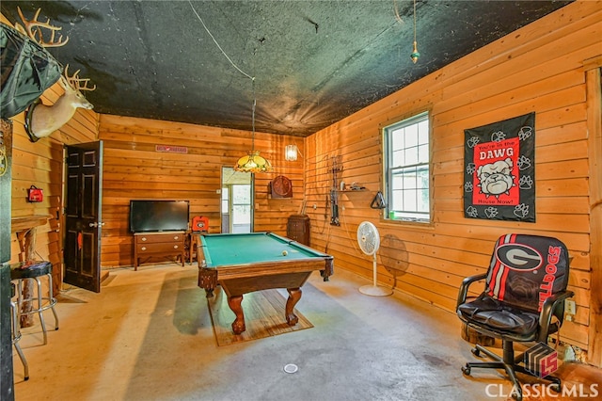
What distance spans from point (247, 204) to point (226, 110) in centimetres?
521

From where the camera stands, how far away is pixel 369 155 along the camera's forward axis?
14.7 ft

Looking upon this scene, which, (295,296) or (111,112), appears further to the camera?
(111,112)

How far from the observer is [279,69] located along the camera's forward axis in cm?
335

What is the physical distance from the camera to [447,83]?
10.5ft

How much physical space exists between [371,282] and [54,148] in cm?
481

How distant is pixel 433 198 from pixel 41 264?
4164 millimetres

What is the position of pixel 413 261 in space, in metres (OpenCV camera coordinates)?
(1.49, 0.81, 3.66)

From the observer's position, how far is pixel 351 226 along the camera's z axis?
16.4ft

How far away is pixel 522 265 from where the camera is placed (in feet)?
7.16

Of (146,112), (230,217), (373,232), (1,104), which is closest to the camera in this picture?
(1,104)

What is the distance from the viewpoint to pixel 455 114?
3115 millimetres

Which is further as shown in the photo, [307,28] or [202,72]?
[202,72]

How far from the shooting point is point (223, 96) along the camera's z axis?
4.23 meters

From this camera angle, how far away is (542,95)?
2.39 metres

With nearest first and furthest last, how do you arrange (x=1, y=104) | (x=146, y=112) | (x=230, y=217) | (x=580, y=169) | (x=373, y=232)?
(x=1, y=104), (x=580, y=169), (x=373, y=232), (x=146, y=112), (x=230, y=217)

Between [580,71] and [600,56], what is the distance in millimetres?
127

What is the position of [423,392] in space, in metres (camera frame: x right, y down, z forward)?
(0.83, 1.30, 1.88)

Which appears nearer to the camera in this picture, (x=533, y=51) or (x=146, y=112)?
(x=533, y=51)

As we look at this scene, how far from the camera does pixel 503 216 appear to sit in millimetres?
2641

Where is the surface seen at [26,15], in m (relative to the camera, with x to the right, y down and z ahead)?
(-2.39, -1.61, 2.40)

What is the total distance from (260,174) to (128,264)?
3.15 meters

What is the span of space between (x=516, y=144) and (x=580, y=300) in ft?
4.51
